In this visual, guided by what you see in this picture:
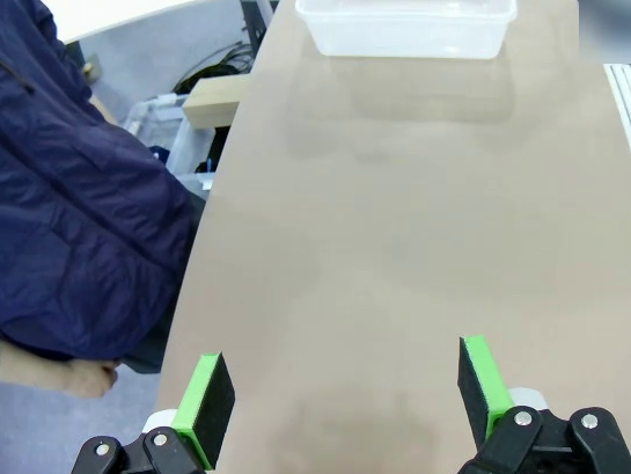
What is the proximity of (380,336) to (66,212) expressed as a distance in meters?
0.410

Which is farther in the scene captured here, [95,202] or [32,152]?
[95,202]

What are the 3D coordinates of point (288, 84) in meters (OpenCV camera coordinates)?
(-0.044, -0.243, 0.641)

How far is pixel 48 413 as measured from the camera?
4.978 ft

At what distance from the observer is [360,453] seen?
1.297 feet

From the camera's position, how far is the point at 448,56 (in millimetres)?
594

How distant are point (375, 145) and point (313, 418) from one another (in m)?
0.355

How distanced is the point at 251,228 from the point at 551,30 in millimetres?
609

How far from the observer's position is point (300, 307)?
1.571ft

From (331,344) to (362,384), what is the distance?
2.20 inches

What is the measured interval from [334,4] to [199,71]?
5.291 feet

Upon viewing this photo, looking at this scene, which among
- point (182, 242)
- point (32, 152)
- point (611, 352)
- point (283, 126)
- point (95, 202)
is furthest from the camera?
point (182, 242)

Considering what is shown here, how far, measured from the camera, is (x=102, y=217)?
1.701 ft

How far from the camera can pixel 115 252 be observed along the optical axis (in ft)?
1.760

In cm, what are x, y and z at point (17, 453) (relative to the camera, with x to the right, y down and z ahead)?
(-143.7, 102.0, 144.9)

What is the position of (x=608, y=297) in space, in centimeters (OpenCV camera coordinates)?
(33.9, 7.1, 40.3)

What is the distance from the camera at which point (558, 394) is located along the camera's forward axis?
374 mm

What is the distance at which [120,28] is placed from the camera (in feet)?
8.561

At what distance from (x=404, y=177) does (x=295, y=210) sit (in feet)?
0.475

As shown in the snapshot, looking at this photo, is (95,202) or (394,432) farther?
(95,202)

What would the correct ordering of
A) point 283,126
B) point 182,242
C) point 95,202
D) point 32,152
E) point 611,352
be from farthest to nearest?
point 182,242 > point 283,126 > point 95,202 > point 32,152 > point 611,352

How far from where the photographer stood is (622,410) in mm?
345
